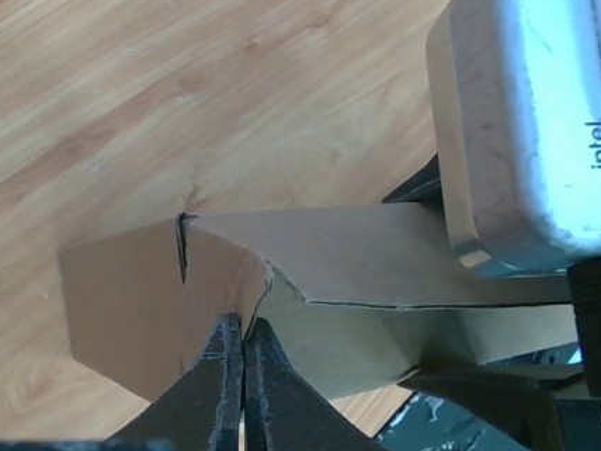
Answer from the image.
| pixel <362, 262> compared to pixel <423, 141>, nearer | Pixel <362, 262> |
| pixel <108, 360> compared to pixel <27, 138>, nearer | Pixel <108, 360> |
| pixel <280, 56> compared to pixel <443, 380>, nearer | Pixel <443, 380> |
